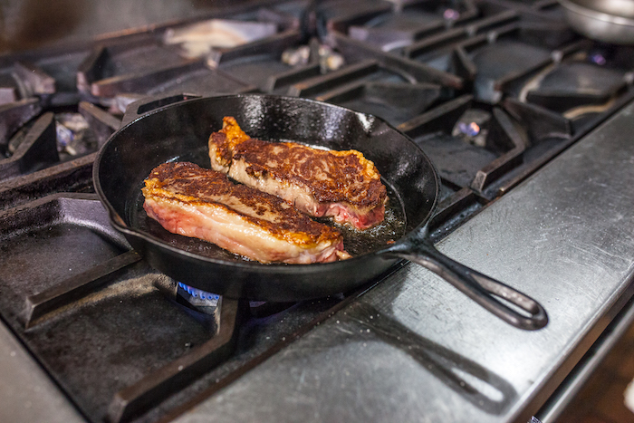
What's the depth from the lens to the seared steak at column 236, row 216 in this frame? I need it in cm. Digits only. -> 55.8
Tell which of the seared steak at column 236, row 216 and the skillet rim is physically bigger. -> skillet rim
